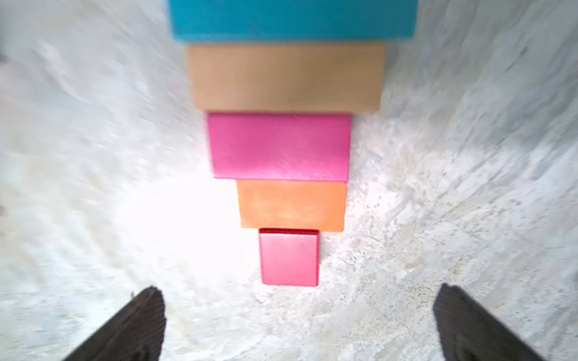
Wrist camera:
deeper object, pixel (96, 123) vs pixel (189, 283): pixel (189, 283)
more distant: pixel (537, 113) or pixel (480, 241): pixel (480, 241)
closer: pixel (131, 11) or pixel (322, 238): pixel (131, 11)
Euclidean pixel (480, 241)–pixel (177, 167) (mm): 153
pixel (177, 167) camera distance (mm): 137
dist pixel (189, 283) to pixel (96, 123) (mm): 90
